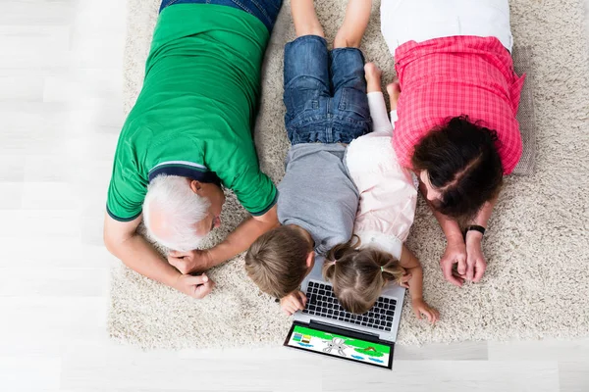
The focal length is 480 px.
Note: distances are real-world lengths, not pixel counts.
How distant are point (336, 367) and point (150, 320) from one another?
1.61 ft

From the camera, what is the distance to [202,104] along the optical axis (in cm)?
108

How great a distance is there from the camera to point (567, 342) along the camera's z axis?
1.17m

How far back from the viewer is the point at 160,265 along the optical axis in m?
1.24

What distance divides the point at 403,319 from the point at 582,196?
1.82 ft

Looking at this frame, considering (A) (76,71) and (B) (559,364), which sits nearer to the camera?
(B) (559,364)

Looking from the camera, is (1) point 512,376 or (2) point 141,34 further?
(2) point 141,34

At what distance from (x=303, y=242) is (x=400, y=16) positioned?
0.58 metres

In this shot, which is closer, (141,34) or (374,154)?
(374,154)

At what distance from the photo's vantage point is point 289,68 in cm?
128

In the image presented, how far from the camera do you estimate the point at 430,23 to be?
1080 mm

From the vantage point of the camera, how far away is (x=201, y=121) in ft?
3.45

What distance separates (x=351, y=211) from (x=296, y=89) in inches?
14.3

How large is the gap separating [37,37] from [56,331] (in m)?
0.88

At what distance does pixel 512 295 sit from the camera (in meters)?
1.19

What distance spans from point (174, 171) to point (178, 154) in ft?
0.14

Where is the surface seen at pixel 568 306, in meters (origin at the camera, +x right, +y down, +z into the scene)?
(0.67, 0.27, 1.18)

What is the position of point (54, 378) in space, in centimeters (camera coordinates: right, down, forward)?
(-62, 47, 125)

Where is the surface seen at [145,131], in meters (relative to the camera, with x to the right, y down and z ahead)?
(-0.32, -0.14, 1.05)

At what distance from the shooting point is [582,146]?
1.25 meters

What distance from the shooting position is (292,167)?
3.89 feet
